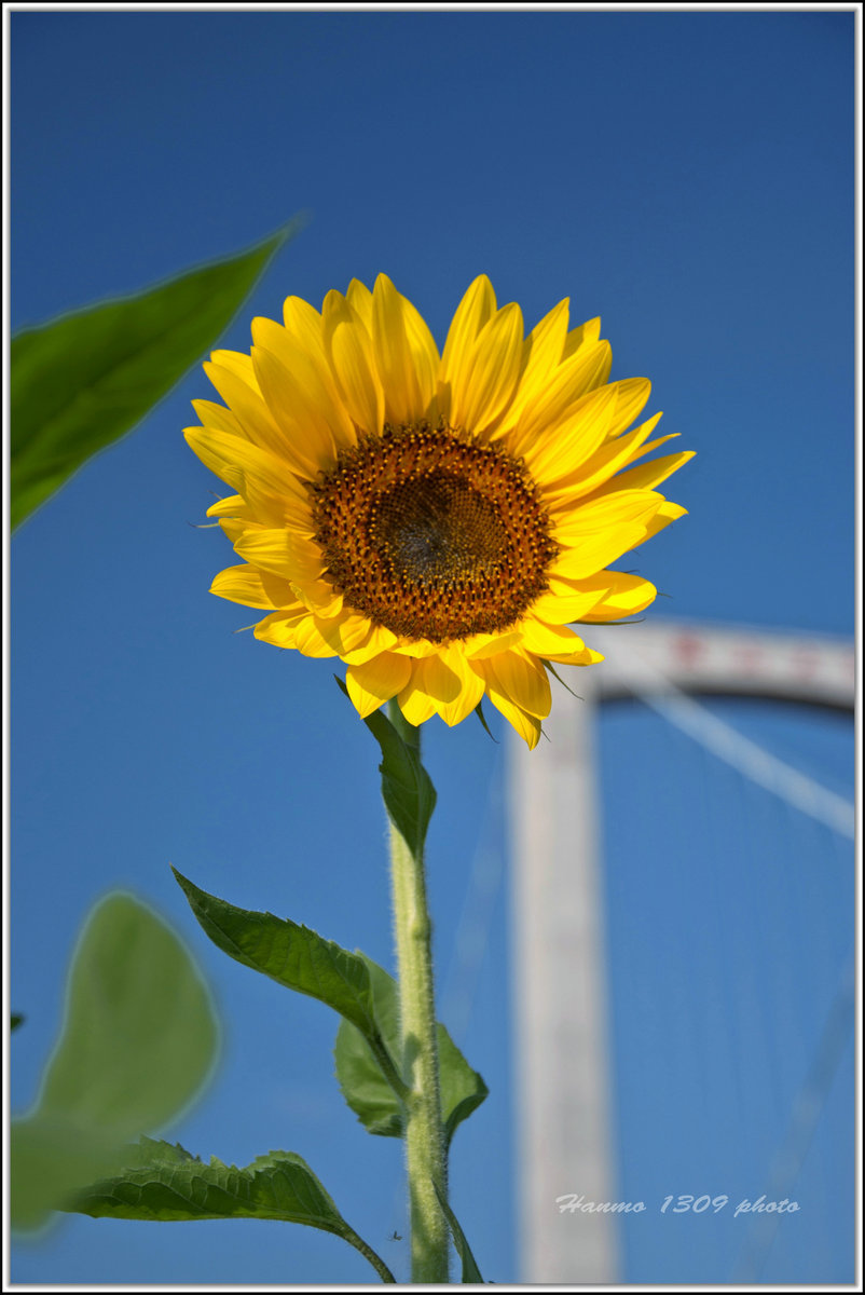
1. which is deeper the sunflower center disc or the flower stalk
sunflower center disc
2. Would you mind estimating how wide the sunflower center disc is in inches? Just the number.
3.0
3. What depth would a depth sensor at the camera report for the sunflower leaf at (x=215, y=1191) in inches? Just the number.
21.1
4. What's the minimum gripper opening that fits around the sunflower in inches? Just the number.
7.0
